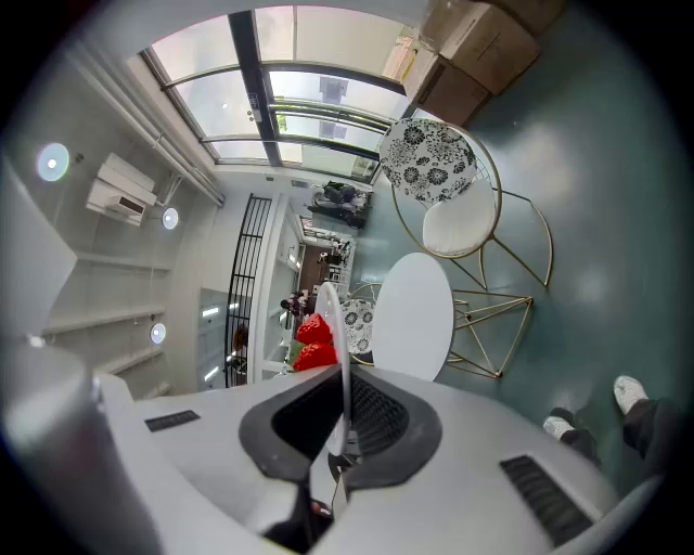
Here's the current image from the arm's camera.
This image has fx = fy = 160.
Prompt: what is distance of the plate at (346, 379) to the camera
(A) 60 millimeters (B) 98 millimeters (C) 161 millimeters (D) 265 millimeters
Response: B

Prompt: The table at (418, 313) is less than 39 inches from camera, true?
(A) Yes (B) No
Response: A

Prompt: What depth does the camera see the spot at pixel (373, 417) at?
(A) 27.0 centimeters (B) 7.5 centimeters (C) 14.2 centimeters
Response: B

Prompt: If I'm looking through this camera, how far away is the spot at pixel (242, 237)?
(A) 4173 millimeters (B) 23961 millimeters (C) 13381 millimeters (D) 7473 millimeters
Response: A

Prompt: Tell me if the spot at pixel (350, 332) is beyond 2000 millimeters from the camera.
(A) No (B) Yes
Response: A

